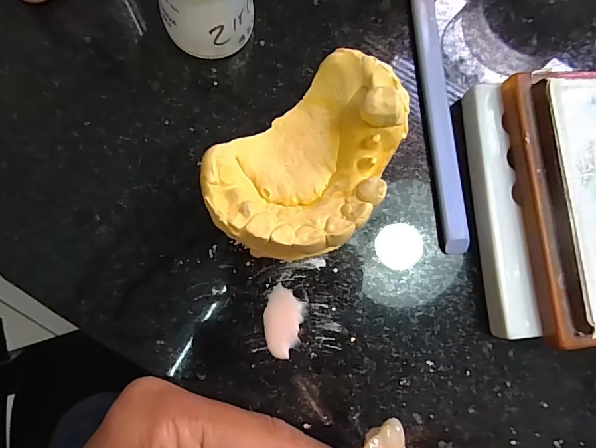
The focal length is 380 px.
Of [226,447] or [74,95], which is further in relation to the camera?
[74,95]

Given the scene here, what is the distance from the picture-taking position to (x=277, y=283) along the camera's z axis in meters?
0.14

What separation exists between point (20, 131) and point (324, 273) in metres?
0.12

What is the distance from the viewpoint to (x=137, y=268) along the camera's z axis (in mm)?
133

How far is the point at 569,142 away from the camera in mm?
130

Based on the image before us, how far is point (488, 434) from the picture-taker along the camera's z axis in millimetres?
139

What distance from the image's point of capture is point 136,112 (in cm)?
14.1

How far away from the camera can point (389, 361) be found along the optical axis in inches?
5.47

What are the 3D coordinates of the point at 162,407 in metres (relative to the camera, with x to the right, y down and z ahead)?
(-0.042, 0.056, 0.118)

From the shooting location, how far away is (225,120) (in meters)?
0.14

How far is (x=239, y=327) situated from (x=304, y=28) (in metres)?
0.12

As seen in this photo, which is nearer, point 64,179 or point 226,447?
point 226,447

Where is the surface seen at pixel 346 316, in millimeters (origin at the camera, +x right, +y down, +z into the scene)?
(17, 33, 140)

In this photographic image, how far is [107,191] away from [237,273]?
5.4cm

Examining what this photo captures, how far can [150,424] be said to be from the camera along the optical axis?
11.3 cm

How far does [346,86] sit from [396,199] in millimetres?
47

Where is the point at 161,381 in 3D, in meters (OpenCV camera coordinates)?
(-0.045, 0.052, 0.127)

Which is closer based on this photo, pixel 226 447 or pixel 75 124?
pixel 226 447

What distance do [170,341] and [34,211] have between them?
65mm

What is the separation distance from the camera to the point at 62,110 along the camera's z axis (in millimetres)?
137
